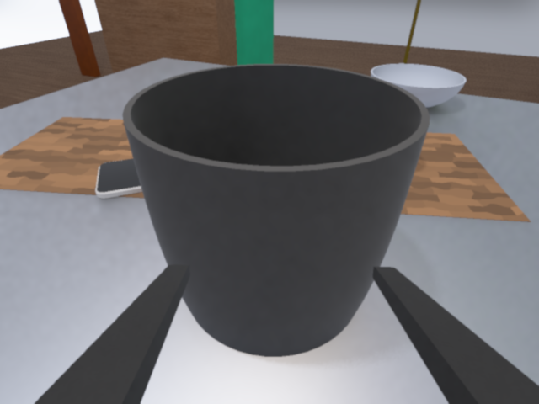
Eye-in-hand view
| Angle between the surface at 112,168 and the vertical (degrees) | 90 |
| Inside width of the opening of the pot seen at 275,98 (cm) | 16.3 |
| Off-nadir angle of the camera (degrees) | 54 |
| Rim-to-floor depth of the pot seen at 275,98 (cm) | 15.0 |
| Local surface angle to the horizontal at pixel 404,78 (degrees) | 52 |
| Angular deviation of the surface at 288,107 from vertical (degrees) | 1 |
